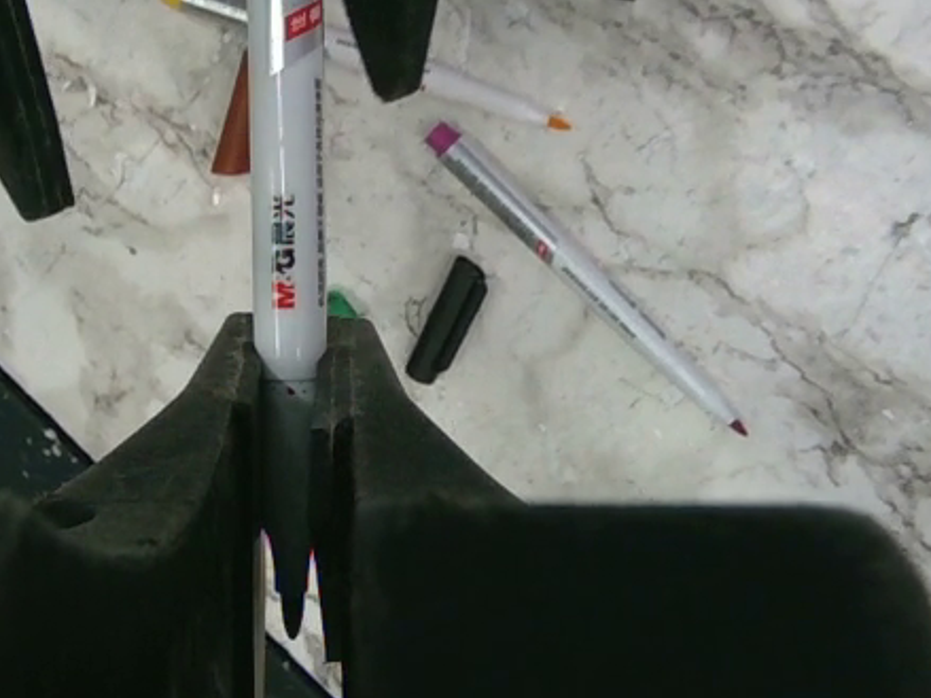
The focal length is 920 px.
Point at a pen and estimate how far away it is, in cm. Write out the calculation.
Position in the image: (467, 160)
Opposite edges: (433, 128), (744, 426)
Size in pixels = sqrt((744 - 433)^2 + (426 - 128)^2) = 431 px
Physical size ≈ 13.4 cm
Depth = focal length * physical size / size in pixels = 920 * 13.4 / 431 = 28.6 cm
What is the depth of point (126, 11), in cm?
30.6
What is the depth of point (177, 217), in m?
0.31
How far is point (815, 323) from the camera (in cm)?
28.0
